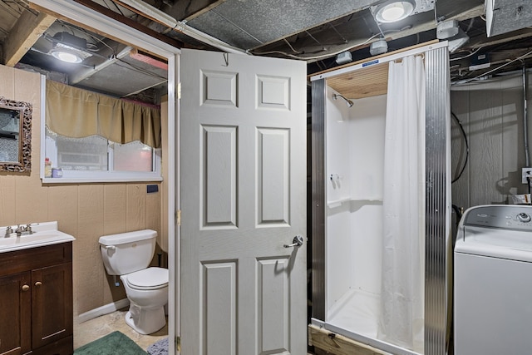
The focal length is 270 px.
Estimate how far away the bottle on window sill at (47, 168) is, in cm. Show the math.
Edge pixels: (48, 157), (48, 177)
Actual size ≈ 17.0 cm
Size in pixels = 177 - 157 = 20 px
Distance from the camera = focal length × actual size / size in pixels = 270 × 17.0 / 20 = 229.5 cm
